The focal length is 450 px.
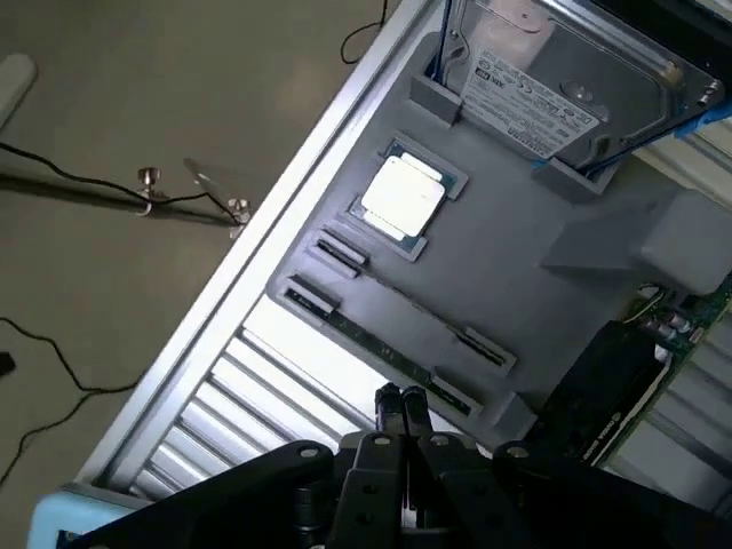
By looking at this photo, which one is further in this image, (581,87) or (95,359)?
(95,359)

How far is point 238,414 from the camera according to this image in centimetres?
31.6

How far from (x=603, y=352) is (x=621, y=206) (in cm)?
9.9

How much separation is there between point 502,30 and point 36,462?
1.560 metres

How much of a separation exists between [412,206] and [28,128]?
1.367 meters

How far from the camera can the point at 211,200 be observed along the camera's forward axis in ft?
3.770

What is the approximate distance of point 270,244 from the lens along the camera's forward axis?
12.29 inches

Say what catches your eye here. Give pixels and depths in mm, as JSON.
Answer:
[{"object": "silver chip", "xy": [404, 196], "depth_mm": 280}, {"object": "ram", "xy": [382, 335], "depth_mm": 297}, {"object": "grey tray", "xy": [515, 276], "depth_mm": 289}]

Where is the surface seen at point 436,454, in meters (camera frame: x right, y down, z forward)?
(0.017, 0.041, 0.106)

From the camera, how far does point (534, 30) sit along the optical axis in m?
0.163

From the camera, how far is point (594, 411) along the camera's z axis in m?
0.226

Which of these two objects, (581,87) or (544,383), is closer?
(581,87)

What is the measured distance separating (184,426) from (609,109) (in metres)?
0.322

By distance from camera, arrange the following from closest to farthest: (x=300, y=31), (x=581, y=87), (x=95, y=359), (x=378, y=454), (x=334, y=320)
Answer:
(x=378, y=454), (x=581, y=87), (x=334, y=320), (x=300, y=31), (x=95, y=359)

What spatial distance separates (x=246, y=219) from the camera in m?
0.788

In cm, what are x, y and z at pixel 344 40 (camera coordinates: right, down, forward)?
(-5.1, -60.3, 112.8)

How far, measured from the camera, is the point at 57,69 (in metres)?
1.191

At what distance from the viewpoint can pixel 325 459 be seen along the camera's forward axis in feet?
0.337
